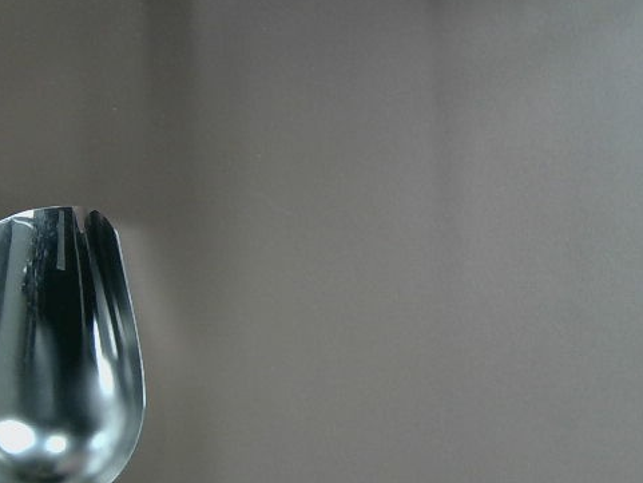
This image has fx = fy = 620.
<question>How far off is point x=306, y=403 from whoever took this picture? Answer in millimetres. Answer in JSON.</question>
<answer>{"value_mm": 332}</answer>
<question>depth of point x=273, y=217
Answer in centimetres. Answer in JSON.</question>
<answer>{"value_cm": 32.8}</answer>
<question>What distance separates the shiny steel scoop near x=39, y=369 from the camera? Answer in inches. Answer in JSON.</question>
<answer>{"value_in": 11.8}</answer>
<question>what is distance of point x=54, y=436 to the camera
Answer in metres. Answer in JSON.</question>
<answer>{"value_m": 0.297}</answer>
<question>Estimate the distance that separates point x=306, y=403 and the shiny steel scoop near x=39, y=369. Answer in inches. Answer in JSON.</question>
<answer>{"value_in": 5.3}</answer>
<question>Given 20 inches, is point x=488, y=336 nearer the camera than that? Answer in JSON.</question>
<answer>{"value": true}</answer>
